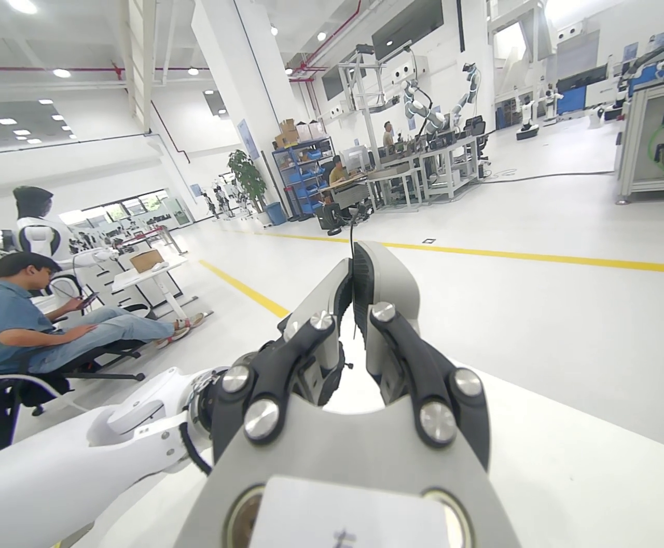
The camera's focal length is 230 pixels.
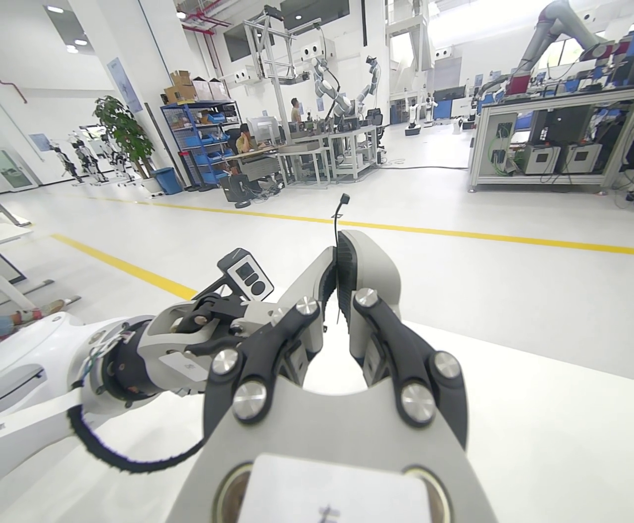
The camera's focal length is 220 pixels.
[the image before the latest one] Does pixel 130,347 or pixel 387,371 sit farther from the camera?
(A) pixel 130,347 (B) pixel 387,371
A
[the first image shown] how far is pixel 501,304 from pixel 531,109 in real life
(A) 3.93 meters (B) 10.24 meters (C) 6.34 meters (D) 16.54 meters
C
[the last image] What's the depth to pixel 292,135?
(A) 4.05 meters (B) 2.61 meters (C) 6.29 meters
A
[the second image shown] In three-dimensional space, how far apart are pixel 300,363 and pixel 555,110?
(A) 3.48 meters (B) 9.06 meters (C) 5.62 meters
A
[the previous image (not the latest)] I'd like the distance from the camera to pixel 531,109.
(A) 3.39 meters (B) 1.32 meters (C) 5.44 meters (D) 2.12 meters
C
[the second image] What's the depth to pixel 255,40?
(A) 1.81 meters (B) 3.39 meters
B
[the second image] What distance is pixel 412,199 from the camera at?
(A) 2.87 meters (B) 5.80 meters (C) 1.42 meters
A
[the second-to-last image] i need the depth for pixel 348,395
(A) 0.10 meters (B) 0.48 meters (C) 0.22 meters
B
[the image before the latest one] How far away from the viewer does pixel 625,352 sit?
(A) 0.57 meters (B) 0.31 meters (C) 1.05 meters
C
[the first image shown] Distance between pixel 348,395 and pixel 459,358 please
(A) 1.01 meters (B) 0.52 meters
A
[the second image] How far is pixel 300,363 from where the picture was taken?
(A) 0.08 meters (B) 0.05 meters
A
